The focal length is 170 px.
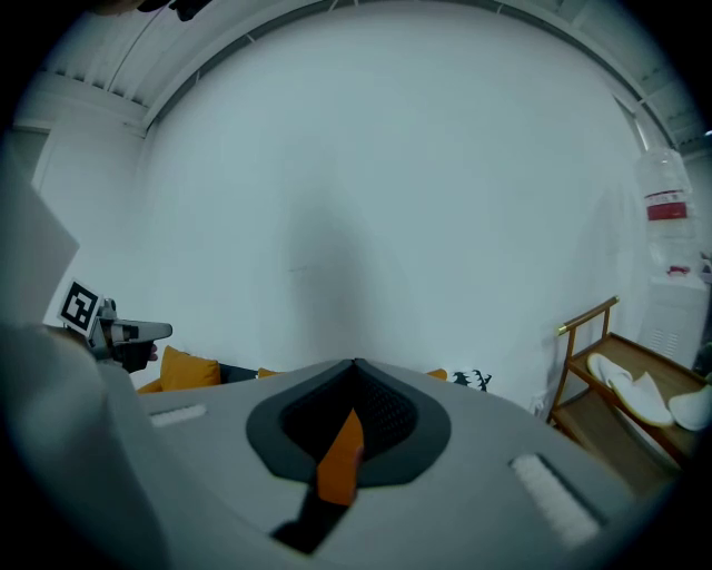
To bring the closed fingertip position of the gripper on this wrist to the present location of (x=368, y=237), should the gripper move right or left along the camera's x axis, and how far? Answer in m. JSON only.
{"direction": "right", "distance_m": 0.041}

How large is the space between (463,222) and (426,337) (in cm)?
33.5

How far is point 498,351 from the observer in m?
0.403

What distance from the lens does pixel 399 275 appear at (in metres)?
0.443

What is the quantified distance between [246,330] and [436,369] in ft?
2.240

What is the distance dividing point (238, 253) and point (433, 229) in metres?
0.652

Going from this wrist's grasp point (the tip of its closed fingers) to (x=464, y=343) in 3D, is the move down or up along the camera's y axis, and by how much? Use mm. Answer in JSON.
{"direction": "down", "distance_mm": 137}

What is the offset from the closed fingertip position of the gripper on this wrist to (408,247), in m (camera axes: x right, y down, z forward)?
(0.146, -0.134, 0.324)

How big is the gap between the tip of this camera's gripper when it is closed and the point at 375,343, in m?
0.398

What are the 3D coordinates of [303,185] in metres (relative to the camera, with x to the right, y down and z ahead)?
(-0.164, -0.287, 0.469)

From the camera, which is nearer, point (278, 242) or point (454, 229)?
point (454, 229)

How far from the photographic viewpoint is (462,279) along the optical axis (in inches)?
16.18

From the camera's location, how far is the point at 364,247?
45.4 centimetres

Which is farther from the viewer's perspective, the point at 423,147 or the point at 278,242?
the point at 278,242

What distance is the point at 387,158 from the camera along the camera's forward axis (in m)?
0.413

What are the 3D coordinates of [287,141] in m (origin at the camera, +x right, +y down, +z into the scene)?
(-0.237, -0.470, 0.463)

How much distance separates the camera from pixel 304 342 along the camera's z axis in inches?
20.47

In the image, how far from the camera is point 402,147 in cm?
40.1

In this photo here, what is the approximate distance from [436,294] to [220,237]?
797 millimetres

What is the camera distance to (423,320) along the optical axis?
44.2cm

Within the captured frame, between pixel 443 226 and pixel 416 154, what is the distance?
22.1cm

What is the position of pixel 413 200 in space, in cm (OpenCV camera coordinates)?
(15.2, -20.7, 41.5)

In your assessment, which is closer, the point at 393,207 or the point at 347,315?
the point at 393,207

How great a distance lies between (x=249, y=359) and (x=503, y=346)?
0.910 meters

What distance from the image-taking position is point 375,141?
1.353 ft
